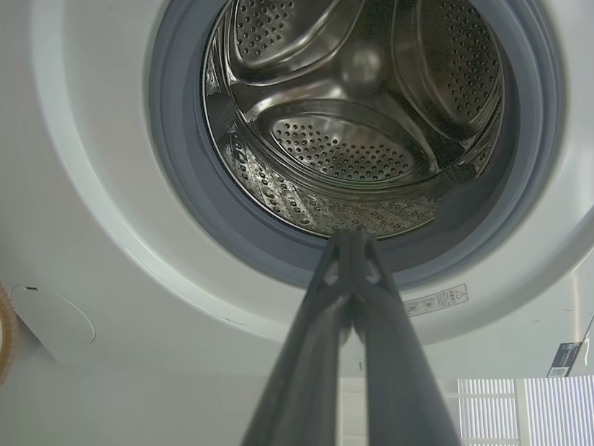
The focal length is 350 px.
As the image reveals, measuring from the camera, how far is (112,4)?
288 mm

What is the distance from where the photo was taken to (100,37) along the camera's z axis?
11.98 inches

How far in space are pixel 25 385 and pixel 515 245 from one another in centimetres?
66.9

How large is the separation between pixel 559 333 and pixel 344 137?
50.8 centimetres

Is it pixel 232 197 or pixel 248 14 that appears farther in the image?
pixel 248 14

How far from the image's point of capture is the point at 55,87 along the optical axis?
32.7 cm

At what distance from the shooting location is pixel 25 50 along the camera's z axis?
30.2 cm

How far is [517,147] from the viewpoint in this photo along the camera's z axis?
269mm

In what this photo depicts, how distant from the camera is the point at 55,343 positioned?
0.55m

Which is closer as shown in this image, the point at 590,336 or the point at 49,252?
the point at 590,336

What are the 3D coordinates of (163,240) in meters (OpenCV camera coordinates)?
(-0.142, 0.019, 0.414)

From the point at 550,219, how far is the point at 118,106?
40.5 cm

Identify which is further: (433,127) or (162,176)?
(433,127)

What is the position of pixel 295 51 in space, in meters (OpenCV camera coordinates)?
(-0.002, -0.306, 0.637)

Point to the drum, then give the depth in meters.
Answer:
(361, 112), 0.674 meters

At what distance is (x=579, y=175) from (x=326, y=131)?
1.647 feet

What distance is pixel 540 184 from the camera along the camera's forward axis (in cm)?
28.3

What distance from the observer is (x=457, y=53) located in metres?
0.56
